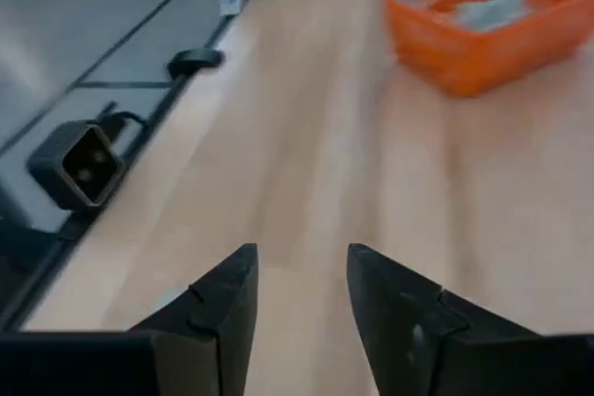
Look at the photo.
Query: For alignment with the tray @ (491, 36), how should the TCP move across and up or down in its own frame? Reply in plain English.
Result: The gripper should go 13.4 cm to the right and 7.0 cm up.
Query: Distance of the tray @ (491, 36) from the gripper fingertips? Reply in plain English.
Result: 22.0 cm from the fingertips.
